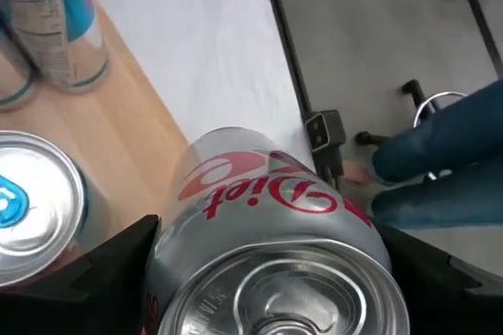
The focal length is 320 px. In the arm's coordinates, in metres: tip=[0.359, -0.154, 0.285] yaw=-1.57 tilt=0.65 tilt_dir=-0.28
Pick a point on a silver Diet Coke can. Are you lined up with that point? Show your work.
Silver Diet Coke can: at (272, 250)
Where the gripper would land if lowered straight down: (249, 228)
Gap right in the picture ≈ -0.009 m, after correcting for the viewing angle (in raw pixels, the point is right of the landing spot)
Gap up in the picture ≈ -0.009 m
Picture right, in the arm's axes = (cos(yaw), sin(yaw)) = (cos(-1.57), sin(-1.57)) = (0.001, -1.000)
Picture up, in the arm's axes = (-sin(yaw), cos(yaw)) = (1.000, 0.001)
Move = gap right × picture right + gap up × picture up = -0.009 × (0.001, -1.000) + (-0.009) × (1.000, 0.001) = (-0.009, 0.009) m
Goal = tip + move = (0.359, -0.154) + (-0.009, 0.009) = (0.350, -0.145) m
Length of the move = √((-0.009)² + 0.009²) = 0.013 m
Lined up (within 0.02 m)? 0.013 < 0.02, so yes
